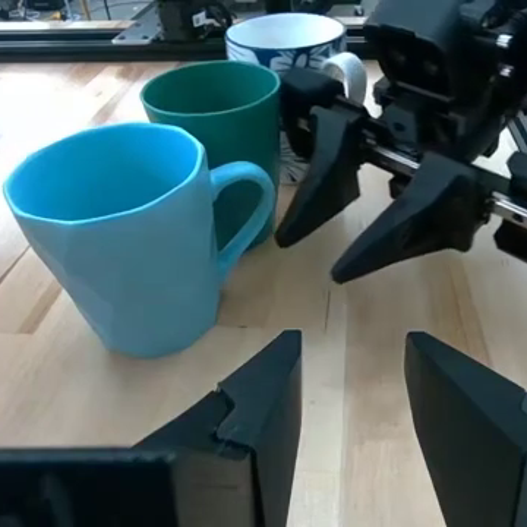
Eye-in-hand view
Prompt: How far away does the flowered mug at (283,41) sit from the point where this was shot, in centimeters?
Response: 30.2 cm

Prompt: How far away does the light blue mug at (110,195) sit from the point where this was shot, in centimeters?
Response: 25.7 cm

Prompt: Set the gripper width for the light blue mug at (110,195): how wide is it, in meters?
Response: 0.094 m

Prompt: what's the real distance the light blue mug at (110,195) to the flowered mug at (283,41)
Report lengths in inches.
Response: 5.8 in

